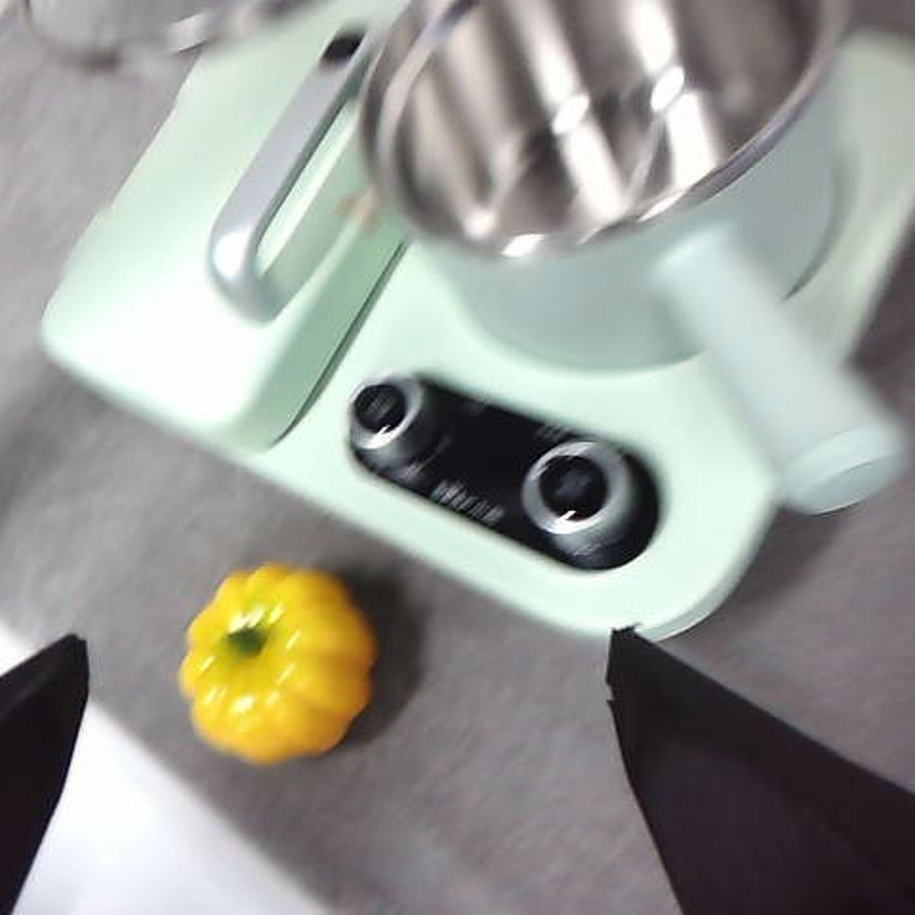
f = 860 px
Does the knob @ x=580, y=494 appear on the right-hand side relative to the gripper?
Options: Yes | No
Yes
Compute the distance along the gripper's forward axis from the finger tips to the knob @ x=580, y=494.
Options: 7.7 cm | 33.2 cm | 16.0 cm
16.0 cm
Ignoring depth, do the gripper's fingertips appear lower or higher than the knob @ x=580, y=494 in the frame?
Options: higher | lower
lower
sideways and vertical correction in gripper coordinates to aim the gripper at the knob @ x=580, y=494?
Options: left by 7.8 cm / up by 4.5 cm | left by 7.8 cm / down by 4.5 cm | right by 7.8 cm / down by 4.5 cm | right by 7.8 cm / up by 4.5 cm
right by 7.8 cm / down by 4.5 cm
